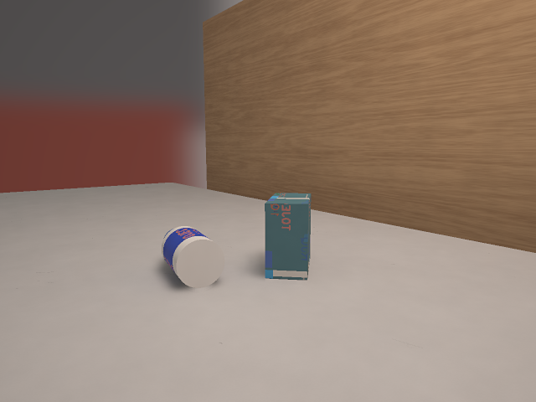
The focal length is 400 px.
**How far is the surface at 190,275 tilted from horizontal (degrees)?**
90

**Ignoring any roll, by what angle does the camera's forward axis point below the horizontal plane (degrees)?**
8

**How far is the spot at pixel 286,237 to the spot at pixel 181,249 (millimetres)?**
99

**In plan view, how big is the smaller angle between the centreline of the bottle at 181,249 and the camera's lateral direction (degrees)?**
64

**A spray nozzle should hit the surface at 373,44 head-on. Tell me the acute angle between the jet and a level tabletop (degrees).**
0

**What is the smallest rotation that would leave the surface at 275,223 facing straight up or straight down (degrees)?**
90

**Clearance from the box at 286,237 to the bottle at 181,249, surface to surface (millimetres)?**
40

